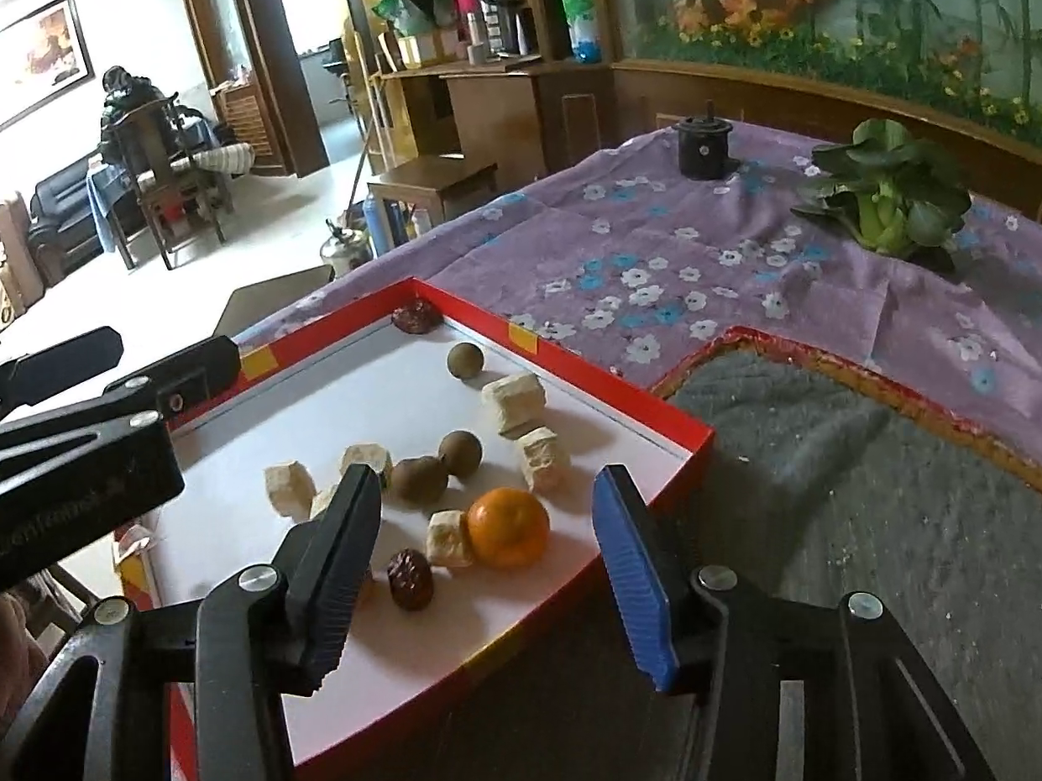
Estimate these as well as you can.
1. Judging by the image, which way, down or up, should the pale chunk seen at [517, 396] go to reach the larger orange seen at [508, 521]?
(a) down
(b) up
a
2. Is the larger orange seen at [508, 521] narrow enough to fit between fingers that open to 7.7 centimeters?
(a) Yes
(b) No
a
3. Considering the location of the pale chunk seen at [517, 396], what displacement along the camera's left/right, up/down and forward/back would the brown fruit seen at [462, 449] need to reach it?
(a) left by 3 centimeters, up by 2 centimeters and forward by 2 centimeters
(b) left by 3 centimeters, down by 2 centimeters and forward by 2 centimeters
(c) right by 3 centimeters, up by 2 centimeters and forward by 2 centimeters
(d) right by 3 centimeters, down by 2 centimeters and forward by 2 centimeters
c
